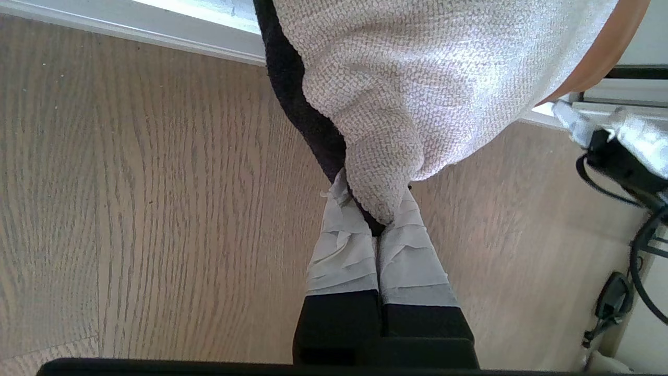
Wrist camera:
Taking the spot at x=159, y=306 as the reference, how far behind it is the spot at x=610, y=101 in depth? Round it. 22 cm
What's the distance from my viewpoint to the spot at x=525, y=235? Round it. 77 cm
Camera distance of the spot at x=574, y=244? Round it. 102 cm
